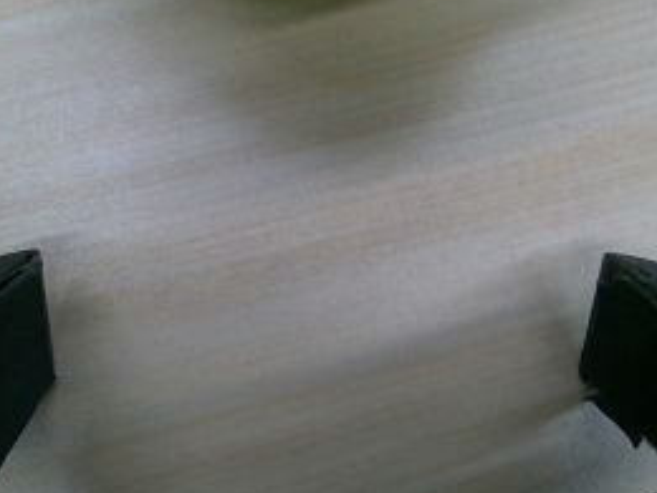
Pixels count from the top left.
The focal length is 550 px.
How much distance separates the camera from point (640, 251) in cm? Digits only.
10.8
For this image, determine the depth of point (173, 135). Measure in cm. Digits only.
10.2
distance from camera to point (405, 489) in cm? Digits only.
9.8
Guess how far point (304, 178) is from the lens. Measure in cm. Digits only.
10.3
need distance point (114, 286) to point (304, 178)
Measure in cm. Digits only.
4.0
